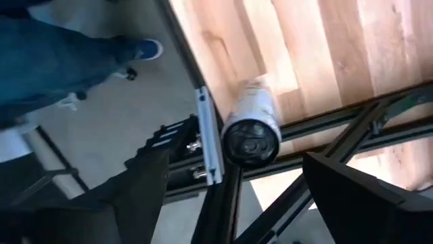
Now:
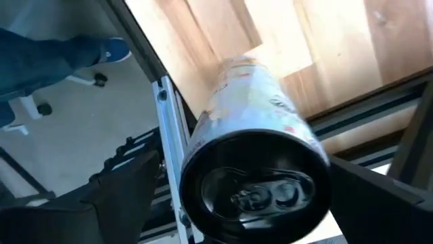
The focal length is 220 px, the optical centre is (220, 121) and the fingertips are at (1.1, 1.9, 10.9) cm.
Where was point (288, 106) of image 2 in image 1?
[269, 111]
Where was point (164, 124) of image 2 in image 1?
[202, 116]
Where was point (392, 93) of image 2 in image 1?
[345, 111]
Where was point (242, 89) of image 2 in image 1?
[250, 102]
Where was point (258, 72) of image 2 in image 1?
[259, 93]
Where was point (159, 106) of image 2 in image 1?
[199, 104]
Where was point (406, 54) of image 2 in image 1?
[357, 88]
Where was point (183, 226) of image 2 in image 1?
[210, 174]
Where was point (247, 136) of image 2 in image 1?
[250, 121]
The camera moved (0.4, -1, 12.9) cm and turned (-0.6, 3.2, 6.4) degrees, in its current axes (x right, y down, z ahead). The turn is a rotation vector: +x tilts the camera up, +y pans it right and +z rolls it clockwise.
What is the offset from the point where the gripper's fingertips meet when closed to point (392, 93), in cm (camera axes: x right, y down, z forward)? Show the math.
Match in image 1: (345, 111)
Lens distortion: small
With the camera's turn undone = (345, 111) rotated by (0.6, -3.2, -6.4) degrees = (327, 96)
Shift in x = 327 - 392 = -65 px
Pixels from centre = 327 - 220 = 107 px
Depth = (focal length * move right - pixels from centre * move ahead) / shift = (220 * 0.4 - 107 * 12.9) / (-65) = (88 - 1380.3) / (-65) = -1292.3 / (-65) = 19.9 cm
Right of the camera: about 15.8 cm
Down from the camera: about -2.6 cm
From the fingertips = (right, down, depth) - fingertips = (15.8, -2.6, 19.9) - (1.1, 1.9, 10.9) = (14.7, -4.5, 9.0) cm
Between the fingers? no
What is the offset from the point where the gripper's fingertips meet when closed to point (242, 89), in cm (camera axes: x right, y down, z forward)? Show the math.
Match in image 1: (250, 102)
Lens distortion: small
With the camera's turn undone = (250, 102) rotated by (0.6, -3.2, -6.4) degrees = (235, 97)
Shift in y = 97 - 89 = 8 px, too small to triangulate
Depth: about 10.5 cm
Right of the camera = (x - centre x) * depth / focal length = (242 - 220) * 10.5 / 220 = 1.1 cm
Down from the camera = (y - centre y) * depth / focal length = (89 - 121) * 10.5 / 220 = -1.5 cm
From the fingertips = (right, down, depth) - fingertips = (1.1, -1.5, 10.5) - (1.1, 1.9, 10.9) = (0.0, -3.4, -0.4) cm
Between the fingers? no
